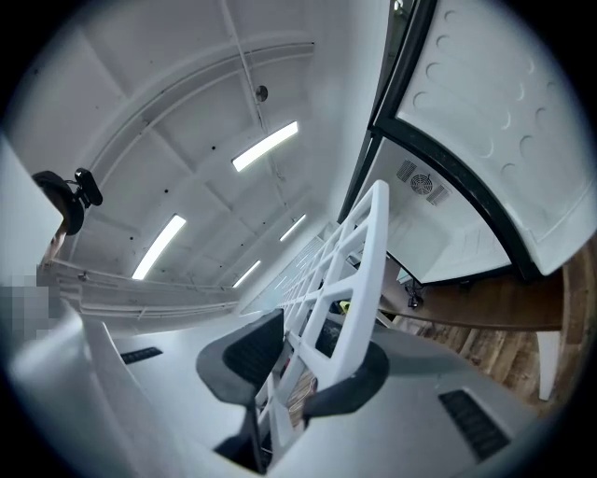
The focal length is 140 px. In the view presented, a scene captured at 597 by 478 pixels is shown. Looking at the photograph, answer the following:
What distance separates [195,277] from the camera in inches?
137.60

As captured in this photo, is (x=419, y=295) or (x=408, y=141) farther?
(x=419, y=295)

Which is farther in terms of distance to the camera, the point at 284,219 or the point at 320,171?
the point at 284,219

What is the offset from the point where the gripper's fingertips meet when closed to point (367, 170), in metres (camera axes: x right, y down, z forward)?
(0.194, -0.235, 0.220)

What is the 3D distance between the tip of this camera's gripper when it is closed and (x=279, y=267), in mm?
5083

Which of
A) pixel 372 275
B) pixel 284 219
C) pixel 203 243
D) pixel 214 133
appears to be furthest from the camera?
pixel 284 219

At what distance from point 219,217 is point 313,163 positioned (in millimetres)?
2985

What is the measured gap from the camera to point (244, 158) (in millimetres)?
1668

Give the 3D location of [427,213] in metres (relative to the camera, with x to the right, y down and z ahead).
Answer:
(0.527, -0.105, 0.442)

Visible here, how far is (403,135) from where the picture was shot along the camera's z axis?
17.0 cm

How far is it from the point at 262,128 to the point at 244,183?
1.208 meters

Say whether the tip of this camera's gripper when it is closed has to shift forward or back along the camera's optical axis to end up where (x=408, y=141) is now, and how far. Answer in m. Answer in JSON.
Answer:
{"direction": "forward", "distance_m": 0.063}

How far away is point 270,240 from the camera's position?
511.1 cm

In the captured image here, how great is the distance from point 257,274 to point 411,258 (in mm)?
5124

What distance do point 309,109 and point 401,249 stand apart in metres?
3.445

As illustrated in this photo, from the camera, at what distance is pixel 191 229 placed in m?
2.574

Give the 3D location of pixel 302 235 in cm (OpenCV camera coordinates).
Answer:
(22.7, -13.9, 550.9)

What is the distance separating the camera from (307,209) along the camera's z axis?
562.3 cm

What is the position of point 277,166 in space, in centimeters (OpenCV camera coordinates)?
(-48.0, -179.9, 324.4)

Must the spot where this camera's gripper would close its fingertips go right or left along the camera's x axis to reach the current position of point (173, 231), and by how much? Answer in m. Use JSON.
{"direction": "left", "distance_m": 1.616}

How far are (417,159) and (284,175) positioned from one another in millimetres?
3685

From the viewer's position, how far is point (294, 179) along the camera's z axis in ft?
13.295

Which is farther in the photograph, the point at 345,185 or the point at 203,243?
the point at 345,185

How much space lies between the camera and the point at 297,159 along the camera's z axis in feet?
11.507

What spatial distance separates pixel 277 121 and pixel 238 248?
11.752 ft

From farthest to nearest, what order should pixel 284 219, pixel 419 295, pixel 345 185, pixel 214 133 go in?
pixel 284 219 → pixel 345 185 → pixel 214 133 → pixel 419 295

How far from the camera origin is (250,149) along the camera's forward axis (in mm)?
1640
